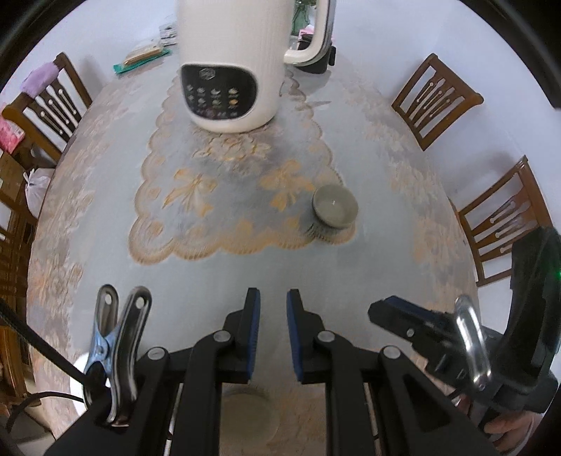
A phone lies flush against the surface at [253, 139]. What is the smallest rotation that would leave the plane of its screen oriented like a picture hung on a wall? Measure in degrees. 90
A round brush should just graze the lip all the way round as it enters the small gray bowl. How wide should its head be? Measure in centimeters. 5.3
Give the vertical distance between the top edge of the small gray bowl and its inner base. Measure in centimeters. 2.3
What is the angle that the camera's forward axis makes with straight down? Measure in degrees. 26
